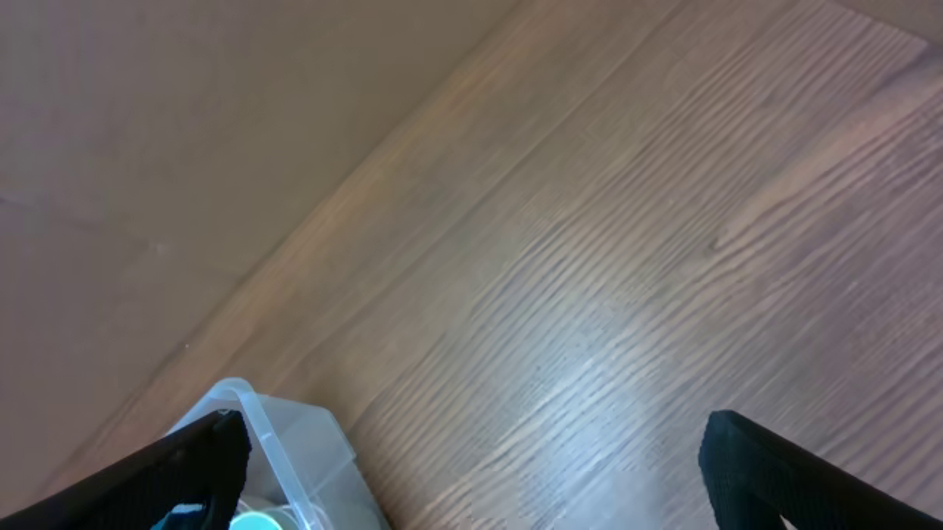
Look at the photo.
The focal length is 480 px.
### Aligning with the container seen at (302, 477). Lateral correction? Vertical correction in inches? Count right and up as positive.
-5.3, -9.6

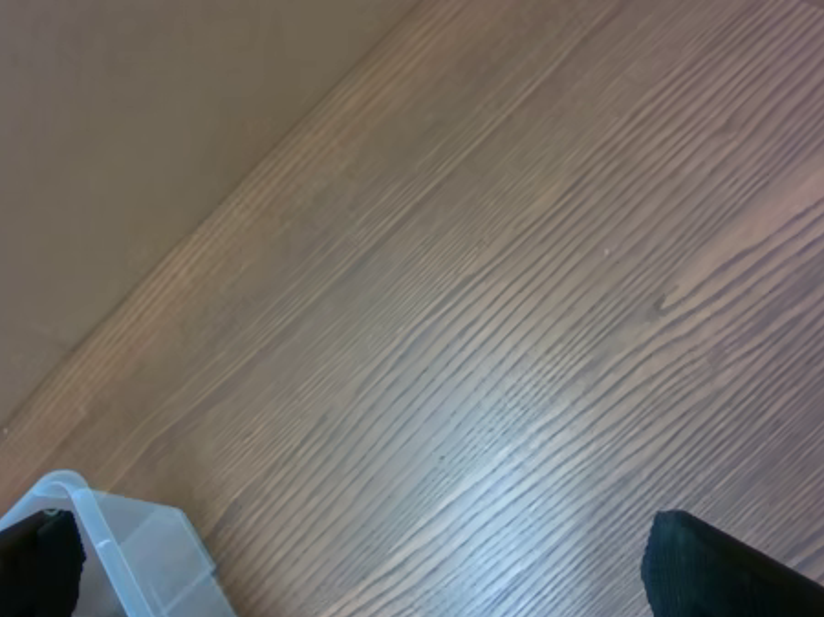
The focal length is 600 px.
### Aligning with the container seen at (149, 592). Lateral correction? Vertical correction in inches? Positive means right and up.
-5.3, -9.7

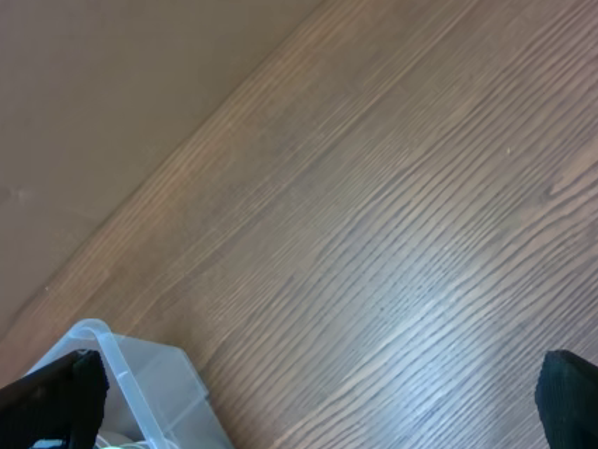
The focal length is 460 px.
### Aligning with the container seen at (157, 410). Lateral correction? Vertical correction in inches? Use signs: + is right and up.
-5.3, -9.7

